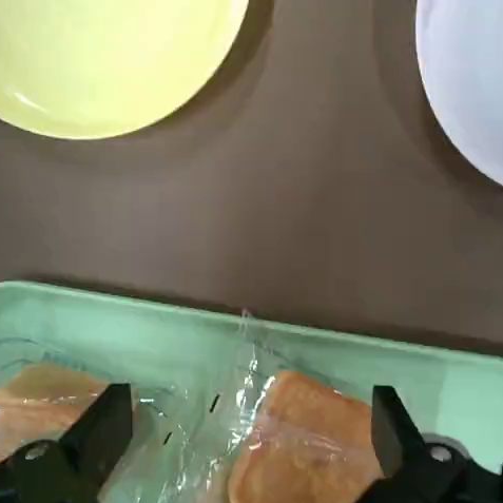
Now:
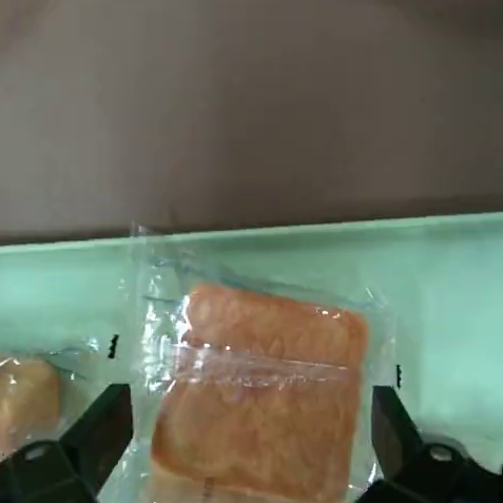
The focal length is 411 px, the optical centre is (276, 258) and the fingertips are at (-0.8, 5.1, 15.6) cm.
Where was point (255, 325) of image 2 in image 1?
[325, 413]
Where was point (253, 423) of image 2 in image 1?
[313, 489]
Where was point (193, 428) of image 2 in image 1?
[271, 486]
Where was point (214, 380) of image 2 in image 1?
[290, 448]
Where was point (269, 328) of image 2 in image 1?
[335, 417]
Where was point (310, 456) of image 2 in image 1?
out of view
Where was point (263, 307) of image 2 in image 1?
[334, 400]
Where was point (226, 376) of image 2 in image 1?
[299, 448]
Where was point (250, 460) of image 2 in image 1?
out of view
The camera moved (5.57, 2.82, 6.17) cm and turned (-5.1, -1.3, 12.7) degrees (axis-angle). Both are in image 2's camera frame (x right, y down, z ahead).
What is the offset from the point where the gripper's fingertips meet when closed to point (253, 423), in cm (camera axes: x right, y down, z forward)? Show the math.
Match in image 1: (313, 489)
Lens distortion: small
Without the rotation = (313, 489) rotated by (5.1, 1.3, -12.7) degrees = (365, 430)
Shift in x = 365 − 253 = 112 px
Pixels from centre = 365 − 276 = 89 px
Depth = (focal length × move right − pixels from centre × move ahead) / shift = (411 × 5.57 − 89 × 6.17) / 112 = (2289.27 − 549.13) / 112 = 1740.14 / 112 = 15.5 cm
Right of the camera = (x − centre x) × depth / focal length = (253 − 276) × 15.5 / 411 = -0.9 cm
Down from the camera = (y − centre y) × depth / focal length = (423 − 258) × 15.5 / 411 = 6.2 cm
Offset = (right, down, depth) − fingertips = (-0.9, 6.2, 15.5) − (-0.8, 5.1, 15.6) = (-0.1, 1.1, -0.1) cm
Between the fingers? maybe
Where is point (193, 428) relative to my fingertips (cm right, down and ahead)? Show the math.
Match in image 1: (271, 486)
Lens distortion: small
Without the rotation = (271, 486) rotated by (5.1, 1.3, -12.7) degrees = (324, 436)
Shift in x = 324 − 193 = 131 px
Pixels from centre = 324 − 276 = 48 px
Depth = (focal length × move right − pixels from centre × move ahead) / shift = (411 × 5.57 − 48 × 6.17) / 131 = (2289.27 − 296.16) / 131 = 1993.11 / 131 = 15.2 cm
Right of the camera = (x − centre x) × depth / focal length = (193 − 276) × 15.2 / 411 = -3.1 cm
Down from the camera = (y − centre y) × depth / focal length = (428 − 258) × 15.2 / 411 = 6.3 cm
Offset = (right, down, depth) − fingertips = (-3.1, 6.3, 15.2) − (-0.8, 5.1, 15.6) = (-2.3, 1.2, -0.4) cm
Between the fingers? maybe
